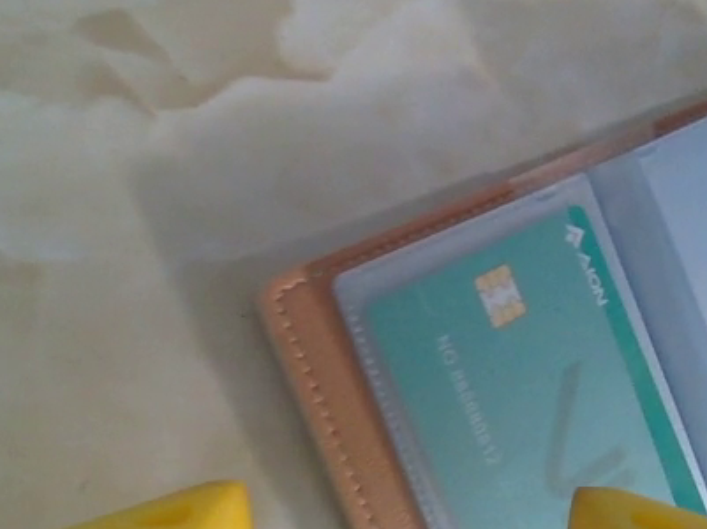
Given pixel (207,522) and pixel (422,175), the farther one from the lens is pixel (422,175).
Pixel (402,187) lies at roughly 6 in from the camera.
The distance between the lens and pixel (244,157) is 5 in.
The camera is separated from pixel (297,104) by 5 in.
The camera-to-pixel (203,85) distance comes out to 5 in.
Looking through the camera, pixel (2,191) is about 5 in away.
